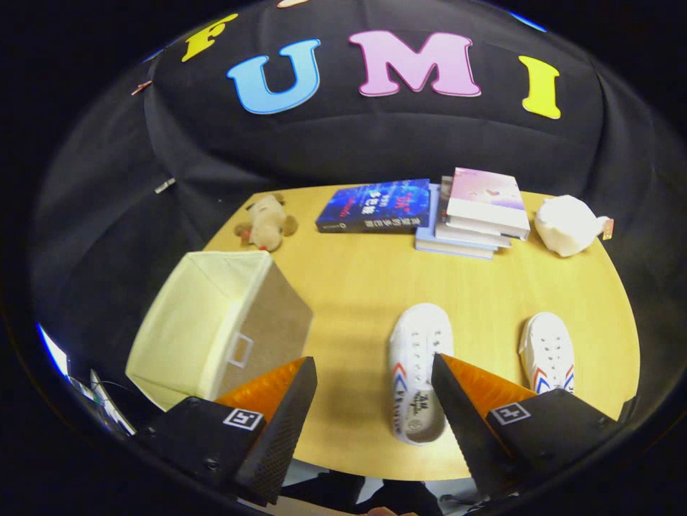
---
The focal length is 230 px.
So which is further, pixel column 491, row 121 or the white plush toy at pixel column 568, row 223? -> Pixel column 491, row 121.
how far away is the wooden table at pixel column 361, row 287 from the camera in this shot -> 0.442m.
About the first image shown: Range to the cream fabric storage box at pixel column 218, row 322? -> 0.421m.
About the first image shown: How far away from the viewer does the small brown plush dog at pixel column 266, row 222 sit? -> 0.593m.
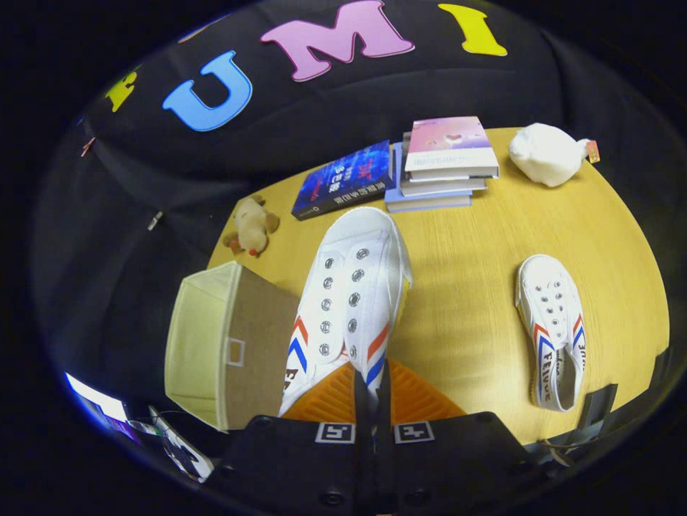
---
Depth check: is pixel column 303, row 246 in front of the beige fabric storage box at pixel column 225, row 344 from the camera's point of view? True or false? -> False.
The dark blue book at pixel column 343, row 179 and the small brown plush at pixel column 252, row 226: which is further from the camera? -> The small brown plush.
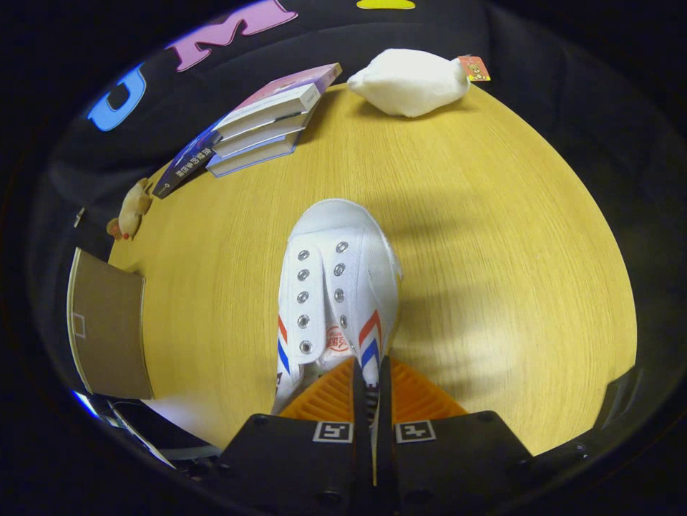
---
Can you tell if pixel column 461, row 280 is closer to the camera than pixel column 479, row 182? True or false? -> True.
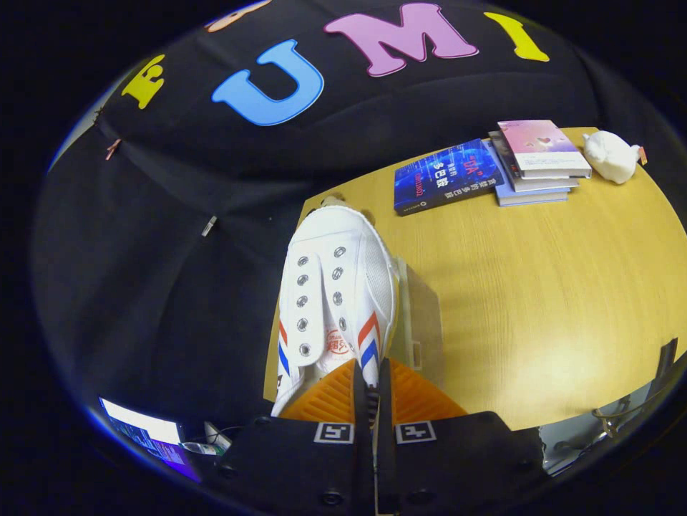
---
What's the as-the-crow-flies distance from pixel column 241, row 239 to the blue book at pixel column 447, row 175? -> 0.954m.
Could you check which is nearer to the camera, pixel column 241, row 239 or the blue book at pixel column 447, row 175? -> The blue book at pixel column 447, row 175.
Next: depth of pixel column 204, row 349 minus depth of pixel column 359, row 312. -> 0.638m.
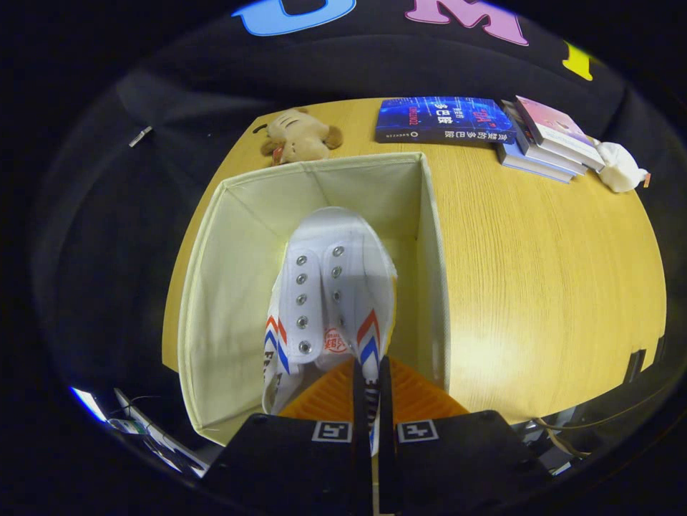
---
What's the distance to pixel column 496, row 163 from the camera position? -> 0.350m.
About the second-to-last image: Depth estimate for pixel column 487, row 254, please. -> 0.392m.
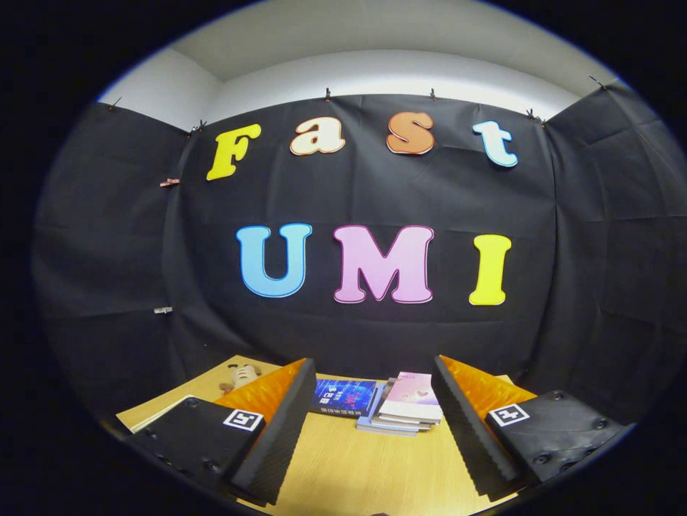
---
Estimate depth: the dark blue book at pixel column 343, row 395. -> 0.596m.
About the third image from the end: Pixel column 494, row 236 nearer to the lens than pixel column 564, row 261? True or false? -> False.
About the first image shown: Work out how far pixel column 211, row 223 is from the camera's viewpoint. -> 1.036m.
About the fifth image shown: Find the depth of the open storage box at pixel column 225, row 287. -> 0.217m.
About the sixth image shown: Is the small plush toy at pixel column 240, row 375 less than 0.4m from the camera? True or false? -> False.
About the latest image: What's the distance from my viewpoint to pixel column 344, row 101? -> 0.921m.
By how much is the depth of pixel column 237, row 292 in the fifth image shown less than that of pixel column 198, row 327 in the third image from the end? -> 0.566m.
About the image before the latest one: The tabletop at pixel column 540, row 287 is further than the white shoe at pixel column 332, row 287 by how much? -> 0.092m.
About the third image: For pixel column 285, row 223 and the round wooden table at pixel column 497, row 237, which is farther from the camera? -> Pixel column 285, row 223.
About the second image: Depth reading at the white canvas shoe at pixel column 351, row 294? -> 0.144m.
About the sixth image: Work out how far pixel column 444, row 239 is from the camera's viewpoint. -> 0.826m.
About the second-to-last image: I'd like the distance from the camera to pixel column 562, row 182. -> 0.298m.
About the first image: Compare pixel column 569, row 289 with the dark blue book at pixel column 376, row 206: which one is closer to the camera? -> Pixel column 569, row 289.
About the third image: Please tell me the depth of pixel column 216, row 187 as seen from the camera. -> 0.366m.
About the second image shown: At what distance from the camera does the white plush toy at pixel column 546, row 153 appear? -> 0.254m.
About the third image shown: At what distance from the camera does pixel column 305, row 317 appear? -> 0.145m.
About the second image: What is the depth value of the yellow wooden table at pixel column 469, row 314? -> 0.286m.
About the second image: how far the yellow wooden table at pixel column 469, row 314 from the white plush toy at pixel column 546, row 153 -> 0.356m.
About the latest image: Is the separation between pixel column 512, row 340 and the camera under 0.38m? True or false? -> False.
